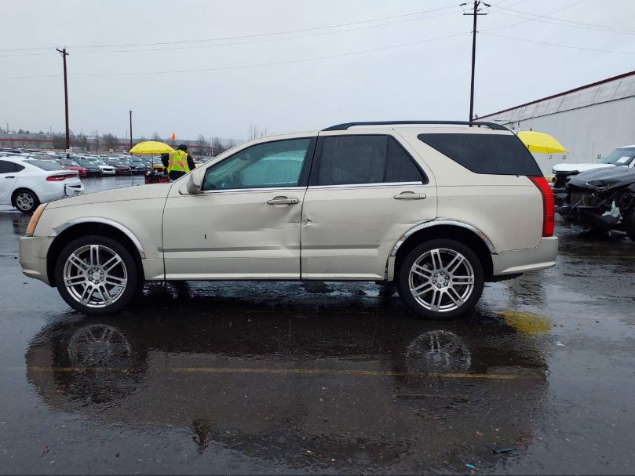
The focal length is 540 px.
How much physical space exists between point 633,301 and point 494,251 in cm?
215

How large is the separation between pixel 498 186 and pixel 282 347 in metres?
2.52

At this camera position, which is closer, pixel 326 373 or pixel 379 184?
pixel 326 373

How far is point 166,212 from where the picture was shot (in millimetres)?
5170

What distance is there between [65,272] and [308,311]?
2424 mm

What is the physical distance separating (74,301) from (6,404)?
74.1 inches

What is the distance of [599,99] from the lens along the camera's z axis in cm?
2648

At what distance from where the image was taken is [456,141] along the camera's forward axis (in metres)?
5.32

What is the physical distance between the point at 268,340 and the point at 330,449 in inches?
70.6

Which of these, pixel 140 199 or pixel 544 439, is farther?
pixel 140 199

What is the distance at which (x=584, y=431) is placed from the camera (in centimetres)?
318

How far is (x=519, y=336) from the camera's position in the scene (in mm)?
4834

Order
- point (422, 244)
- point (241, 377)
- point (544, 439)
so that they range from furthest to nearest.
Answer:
1. point (422, 244)
2. point (241, 377)
3. point (544, 439)

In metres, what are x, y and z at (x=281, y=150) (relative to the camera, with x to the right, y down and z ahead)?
(-0.36, -0.88, 5.36)

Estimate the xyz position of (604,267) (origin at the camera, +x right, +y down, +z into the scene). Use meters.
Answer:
(4.21, 0.43, 7.93)

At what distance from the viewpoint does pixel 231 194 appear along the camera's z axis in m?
5.18

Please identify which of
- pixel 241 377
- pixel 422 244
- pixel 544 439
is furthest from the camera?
pixel 422 244

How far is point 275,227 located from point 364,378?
1816mm

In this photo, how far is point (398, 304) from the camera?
585 cm

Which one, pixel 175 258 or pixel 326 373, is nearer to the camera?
pixel 326 373

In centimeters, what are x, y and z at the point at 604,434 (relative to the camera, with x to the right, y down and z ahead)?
(167, 115, 314)

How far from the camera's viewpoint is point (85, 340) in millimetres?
4661

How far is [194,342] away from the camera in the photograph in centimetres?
465
